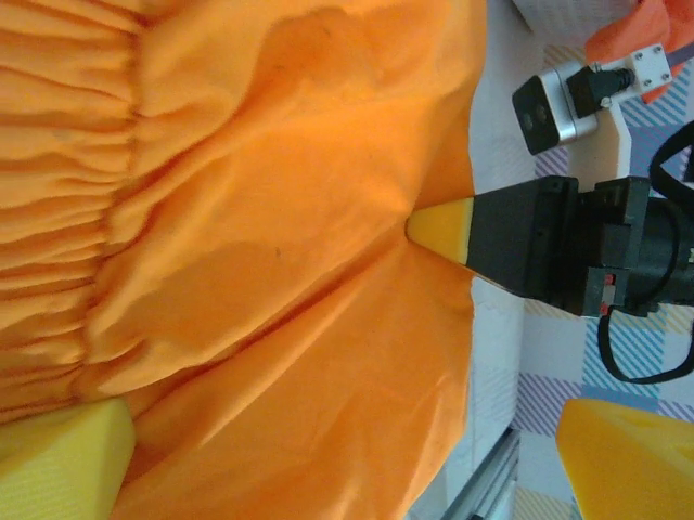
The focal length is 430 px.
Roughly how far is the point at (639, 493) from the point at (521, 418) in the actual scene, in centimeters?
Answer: 63.9 centimeters.
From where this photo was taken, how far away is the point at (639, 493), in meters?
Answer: 0.070 meters.
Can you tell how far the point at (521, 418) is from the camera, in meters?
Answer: 0.636 meters.
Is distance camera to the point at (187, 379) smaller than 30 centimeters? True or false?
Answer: True.
